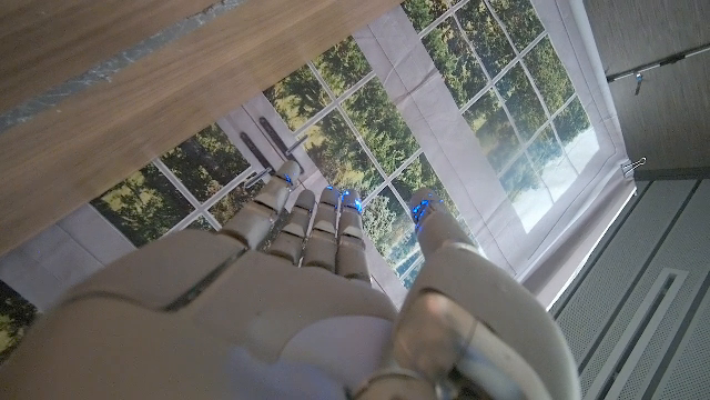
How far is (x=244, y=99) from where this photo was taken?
1.476ft

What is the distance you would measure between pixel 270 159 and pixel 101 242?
11.70 inches

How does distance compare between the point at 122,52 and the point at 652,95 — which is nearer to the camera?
the point at 122,52

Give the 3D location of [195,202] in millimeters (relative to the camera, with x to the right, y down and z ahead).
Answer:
(-298, -10, 452)

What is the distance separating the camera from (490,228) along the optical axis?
680 millimetres

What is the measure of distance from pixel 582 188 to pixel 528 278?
332mm

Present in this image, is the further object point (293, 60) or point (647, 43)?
point (647, 43)

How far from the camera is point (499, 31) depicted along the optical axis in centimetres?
66.1

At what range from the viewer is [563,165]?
0.755 m

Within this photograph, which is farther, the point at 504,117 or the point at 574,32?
the point at 574,32

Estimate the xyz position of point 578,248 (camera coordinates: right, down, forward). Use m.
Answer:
(0.668, 0.111, 0.757)

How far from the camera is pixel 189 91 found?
30.8 cm

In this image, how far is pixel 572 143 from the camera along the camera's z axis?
30.09 inches

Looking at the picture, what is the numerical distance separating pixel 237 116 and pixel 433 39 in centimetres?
47.8

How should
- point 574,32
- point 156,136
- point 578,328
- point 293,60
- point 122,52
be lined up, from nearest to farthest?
point 122,52, point 156,136, point 293,60, point 574,32, point 578,328

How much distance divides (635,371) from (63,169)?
177.9cm

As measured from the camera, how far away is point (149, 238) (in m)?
0.431

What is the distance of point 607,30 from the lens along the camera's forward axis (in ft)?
4.551

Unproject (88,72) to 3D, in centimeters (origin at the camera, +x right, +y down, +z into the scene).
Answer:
(-20.9, -9.7, 19.2)

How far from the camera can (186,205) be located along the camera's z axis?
0.447 m

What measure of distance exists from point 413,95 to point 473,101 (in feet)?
0.577

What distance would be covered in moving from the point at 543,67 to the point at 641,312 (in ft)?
3.973

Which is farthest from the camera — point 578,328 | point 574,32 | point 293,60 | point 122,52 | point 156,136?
point 578,328
